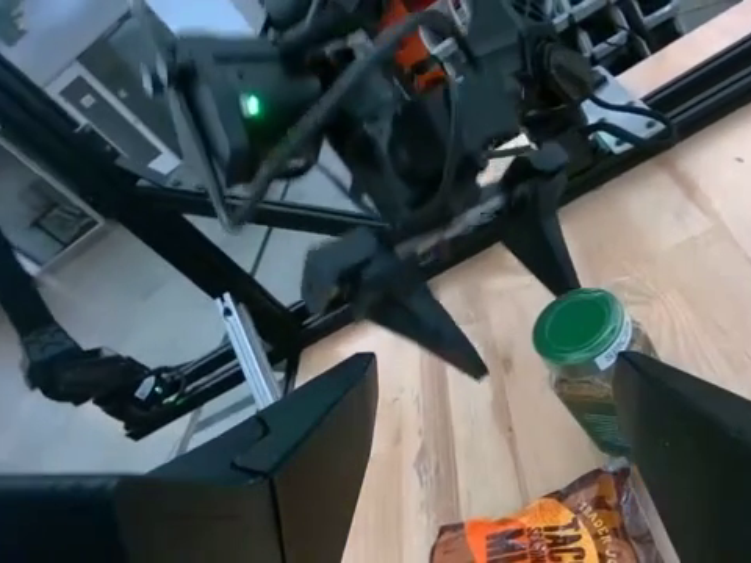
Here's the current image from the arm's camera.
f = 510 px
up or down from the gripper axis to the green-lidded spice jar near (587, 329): Down
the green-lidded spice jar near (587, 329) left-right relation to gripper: Right
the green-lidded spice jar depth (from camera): 0.230 meters
